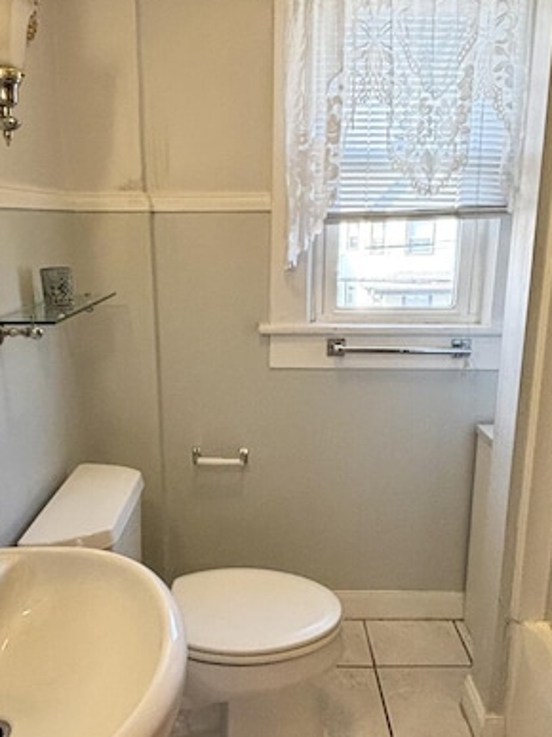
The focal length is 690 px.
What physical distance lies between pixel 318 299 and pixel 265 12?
0.84 metres

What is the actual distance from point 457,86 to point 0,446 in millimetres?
1540

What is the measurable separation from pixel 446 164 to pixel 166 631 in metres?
1.55

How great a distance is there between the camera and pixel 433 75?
77.4 inches

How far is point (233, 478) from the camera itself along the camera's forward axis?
7.41ft

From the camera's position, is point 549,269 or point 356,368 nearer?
point 549,269

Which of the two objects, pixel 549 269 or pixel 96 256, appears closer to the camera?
pixel 549 269

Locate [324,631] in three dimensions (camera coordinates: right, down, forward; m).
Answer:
(0.12, 0.65, 1.67)

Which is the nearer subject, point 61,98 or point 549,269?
point 549,269

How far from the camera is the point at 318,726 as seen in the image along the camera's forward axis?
1.81 metres

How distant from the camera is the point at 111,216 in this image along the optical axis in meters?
2.04

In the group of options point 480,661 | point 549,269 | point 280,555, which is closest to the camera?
point 549,269

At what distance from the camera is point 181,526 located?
2277 mm

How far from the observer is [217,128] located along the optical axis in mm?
2037

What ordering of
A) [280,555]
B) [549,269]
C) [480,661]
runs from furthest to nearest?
1. [280,555]
2. [480,661]
3. [549,269]

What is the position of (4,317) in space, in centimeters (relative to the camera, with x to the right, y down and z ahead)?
(-60, -11, 150)

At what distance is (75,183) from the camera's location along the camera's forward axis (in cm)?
202

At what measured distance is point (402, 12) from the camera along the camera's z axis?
194 cm

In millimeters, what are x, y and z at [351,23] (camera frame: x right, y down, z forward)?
(203, -954, 1948)

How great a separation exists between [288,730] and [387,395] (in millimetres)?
1022

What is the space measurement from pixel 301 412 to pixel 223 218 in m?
0.66

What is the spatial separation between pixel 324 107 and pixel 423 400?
0.94 metres

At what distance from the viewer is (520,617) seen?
5.54ft
